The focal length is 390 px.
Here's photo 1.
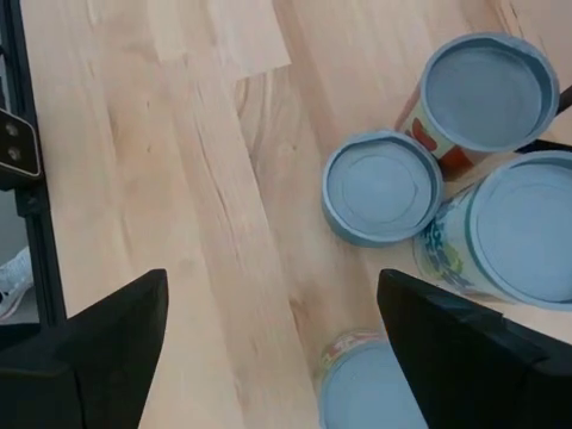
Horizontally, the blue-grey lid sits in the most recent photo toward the right.
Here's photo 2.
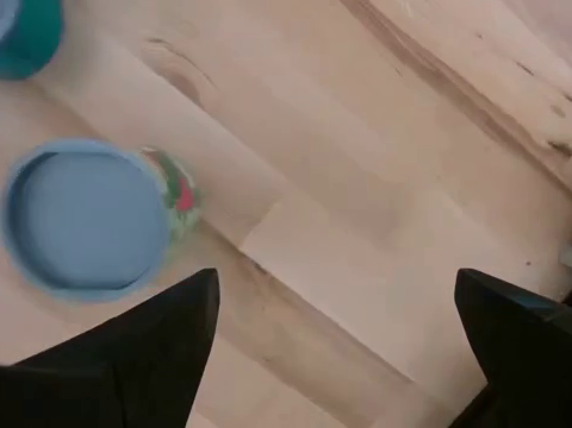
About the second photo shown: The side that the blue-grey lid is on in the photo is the left.
